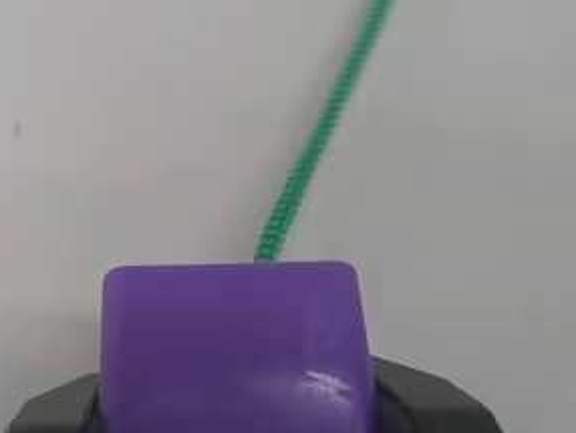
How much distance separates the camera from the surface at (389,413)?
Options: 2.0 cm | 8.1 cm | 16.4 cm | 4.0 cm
8.1 cm

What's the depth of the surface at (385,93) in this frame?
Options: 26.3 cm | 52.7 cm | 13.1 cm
13.1 cm

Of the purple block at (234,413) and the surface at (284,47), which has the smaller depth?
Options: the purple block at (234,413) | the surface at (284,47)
the purple block at (234,413)

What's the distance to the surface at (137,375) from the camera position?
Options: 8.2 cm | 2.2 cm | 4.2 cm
8.2 cm

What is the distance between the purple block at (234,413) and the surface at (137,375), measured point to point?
1.1 cm

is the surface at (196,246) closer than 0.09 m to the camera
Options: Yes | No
No

